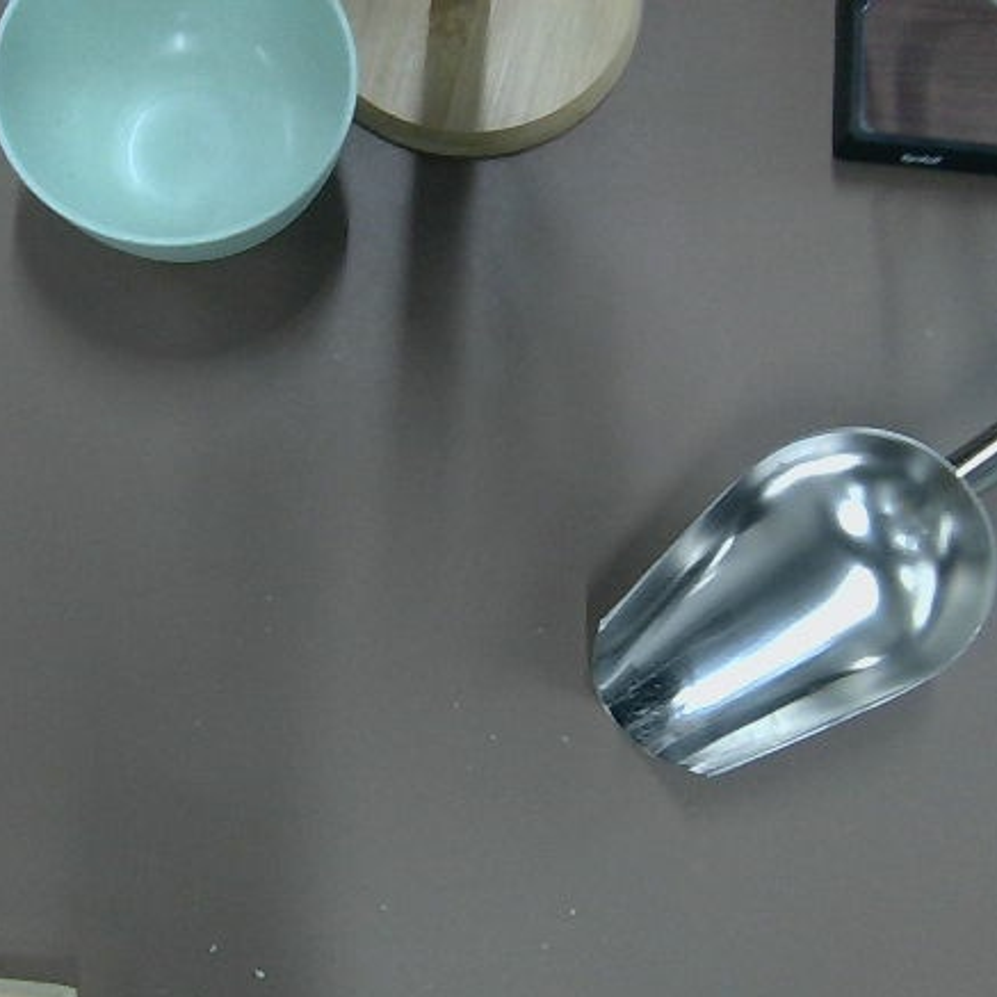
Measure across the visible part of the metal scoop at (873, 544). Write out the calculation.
Real span ≈ 9.5 cm
Opposite edges: (819, 435), (937, 672)
Apparent span = sqrt((937 - 819)^2 + (672 - 435)^2) = 265 px
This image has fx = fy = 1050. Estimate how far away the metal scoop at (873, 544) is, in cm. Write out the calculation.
Distance from the camera = focal length * real span / apparent span = 1050 * 9.5 / 265 = 37.6 cm
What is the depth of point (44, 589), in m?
0.413
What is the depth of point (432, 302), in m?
0.434
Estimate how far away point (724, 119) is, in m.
0.449
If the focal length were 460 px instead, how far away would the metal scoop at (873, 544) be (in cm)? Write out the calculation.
Distance from the camera = focal length * real span / apparent span = 460 * 9.5 / 265 = 16.5 cm
